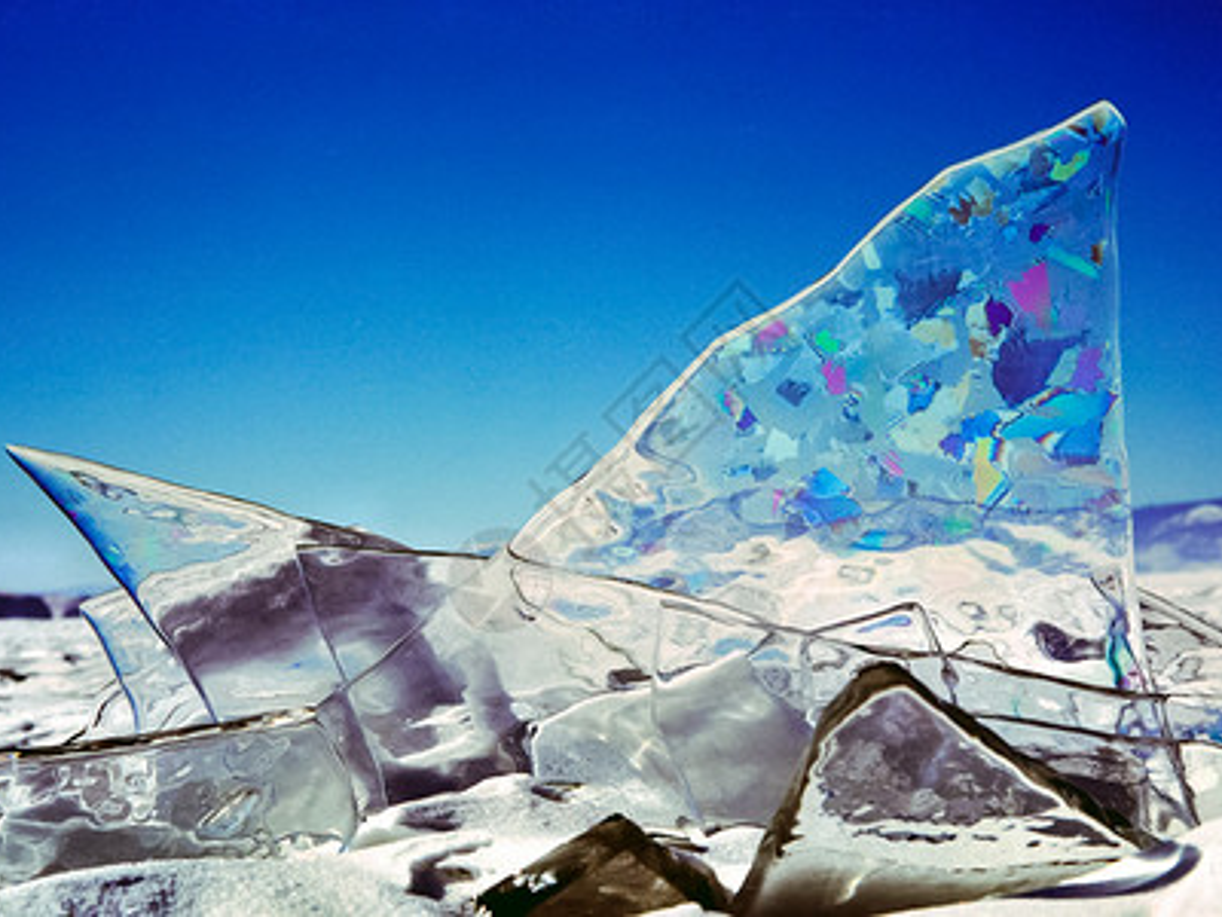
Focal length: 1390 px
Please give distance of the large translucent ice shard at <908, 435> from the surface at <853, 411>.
1.8 inches
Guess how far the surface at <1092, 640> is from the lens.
41.6 inches
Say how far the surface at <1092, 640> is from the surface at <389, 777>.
21.0 inches
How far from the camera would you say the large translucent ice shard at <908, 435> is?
42.4 inches
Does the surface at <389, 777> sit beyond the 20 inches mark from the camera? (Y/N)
Y
